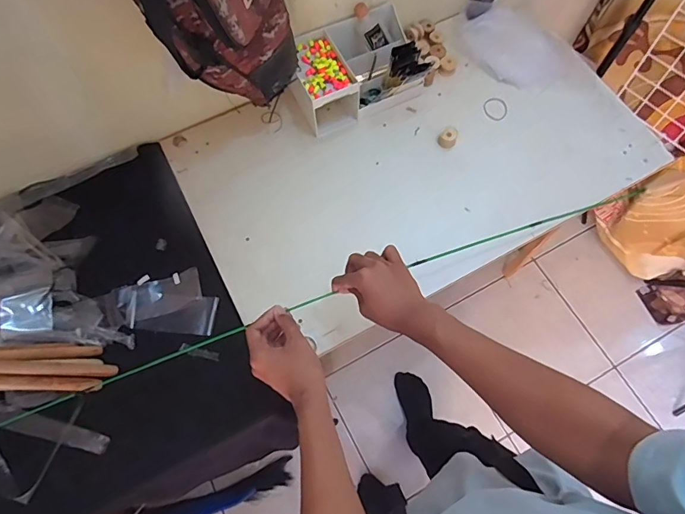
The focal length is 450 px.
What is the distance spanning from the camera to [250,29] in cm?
55.9

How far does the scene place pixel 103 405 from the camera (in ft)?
2.142

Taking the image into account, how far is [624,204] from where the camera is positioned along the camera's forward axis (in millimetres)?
1299

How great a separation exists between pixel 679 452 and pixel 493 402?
16.5 centimetres

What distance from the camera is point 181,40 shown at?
52.8 cm

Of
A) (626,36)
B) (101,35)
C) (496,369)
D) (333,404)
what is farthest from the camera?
(333,404)

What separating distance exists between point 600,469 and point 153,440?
60.8cm

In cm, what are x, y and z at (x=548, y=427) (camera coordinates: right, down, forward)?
(18.6, 15.3, 40.2)

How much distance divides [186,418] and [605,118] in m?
0.893

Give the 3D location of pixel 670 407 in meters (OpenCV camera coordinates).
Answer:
(0.949, 0.435, 1.284)

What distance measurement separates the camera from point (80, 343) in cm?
67.7

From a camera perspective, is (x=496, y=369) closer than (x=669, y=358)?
Yes

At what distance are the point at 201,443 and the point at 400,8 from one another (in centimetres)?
84.6

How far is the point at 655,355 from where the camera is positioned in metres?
1.356

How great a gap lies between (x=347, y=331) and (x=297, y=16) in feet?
1.766

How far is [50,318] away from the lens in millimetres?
676

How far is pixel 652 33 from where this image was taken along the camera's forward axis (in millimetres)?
1075

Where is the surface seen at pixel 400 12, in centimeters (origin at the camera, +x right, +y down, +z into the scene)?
(11.3, -47.1, 85.8)

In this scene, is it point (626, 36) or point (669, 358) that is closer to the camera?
point (626, 36)

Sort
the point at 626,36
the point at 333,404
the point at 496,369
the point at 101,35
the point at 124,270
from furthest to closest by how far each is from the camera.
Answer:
the point at 333,404
the point at 626,36
the point at 124,270
the point at 101,35
the point at 496,369

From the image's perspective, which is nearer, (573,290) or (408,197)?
(408,197)

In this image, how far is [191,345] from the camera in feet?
2.268

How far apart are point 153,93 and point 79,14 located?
0.513ft
